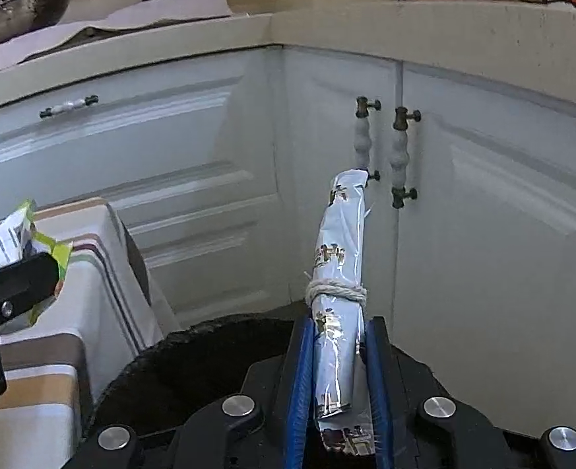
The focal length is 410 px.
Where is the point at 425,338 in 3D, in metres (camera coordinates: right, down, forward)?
(0.181, 0.141, 0.512)

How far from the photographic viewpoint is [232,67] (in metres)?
0.730

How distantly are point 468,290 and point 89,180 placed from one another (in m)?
0.695

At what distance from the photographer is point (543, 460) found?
56 millimetres

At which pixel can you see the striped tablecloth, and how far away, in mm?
(30, 429), 173 mm

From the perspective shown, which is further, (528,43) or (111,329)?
(111,329)

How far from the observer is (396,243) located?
52.4 cm

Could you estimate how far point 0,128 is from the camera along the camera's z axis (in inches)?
24.27

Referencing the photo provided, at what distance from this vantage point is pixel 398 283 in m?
0.542

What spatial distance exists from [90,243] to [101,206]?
8.9 centimetres

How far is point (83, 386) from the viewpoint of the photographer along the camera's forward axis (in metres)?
0.224

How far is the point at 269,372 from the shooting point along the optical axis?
95mm

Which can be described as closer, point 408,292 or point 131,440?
point 131,440

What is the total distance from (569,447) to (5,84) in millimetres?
835

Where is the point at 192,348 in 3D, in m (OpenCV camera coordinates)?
(-0.083, 0.096, 0.330)

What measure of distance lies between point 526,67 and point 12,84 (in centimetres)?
77.6

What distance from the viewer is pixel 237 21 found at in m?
0.678

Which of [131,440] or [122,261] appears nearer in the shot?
[131,440]
